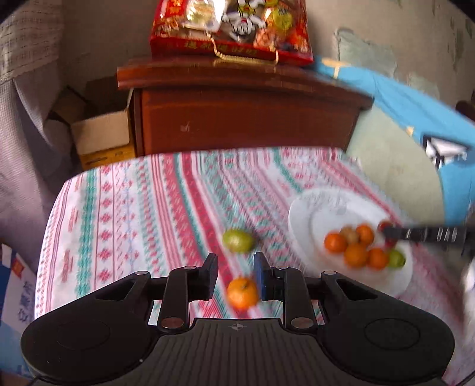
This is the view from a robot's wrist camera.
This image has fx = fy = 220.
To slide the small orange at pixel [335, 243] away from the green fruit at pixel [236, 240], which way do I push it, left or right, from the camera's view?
right
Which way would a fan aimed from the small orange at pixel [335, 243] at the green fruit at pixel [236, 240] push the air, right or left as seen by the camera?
left
